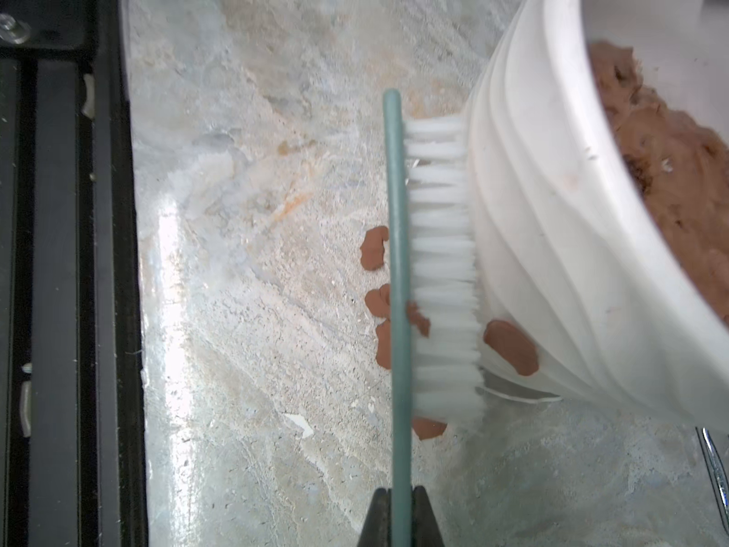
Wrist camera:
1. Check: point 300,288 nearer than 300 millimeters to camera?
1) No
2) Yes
2) Yes
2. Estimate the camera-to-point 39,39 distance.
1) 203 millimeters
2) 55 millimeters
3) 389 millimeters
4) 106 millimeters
1) 203 millimeters
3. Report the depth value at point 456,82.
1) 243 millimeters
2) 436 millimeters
1) 243 millimeters
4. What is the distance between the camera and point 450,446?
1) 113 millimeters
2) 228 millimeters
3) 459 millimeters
2) 228 millimeters
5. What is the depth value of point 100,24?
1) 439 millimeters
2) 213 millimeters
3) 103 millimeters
2) 213 millimeters
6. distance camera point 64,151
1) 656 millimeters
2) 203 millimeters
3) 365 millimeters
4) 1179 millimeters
2) 203 millimeters
